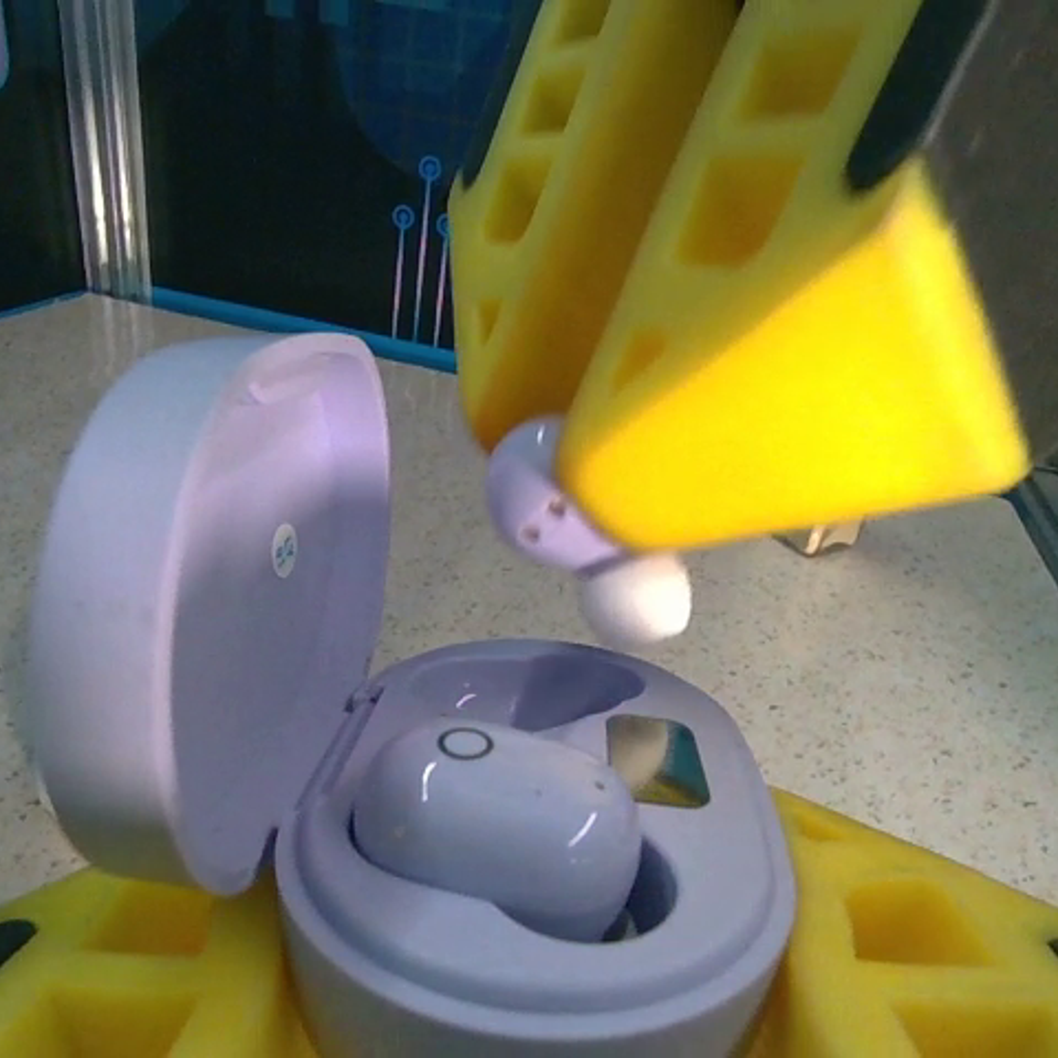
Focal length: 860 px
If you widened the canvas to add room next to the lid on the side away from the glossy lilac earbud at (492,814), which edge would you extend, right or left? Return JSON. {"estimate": "left"}
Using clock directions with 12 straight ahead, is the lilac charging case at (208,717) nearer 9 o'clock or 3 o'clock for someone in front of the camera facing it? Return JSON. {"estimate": "3 o'clock"}
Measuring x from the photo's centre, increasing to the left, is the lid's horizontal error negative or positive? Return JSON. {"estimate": "positive"}
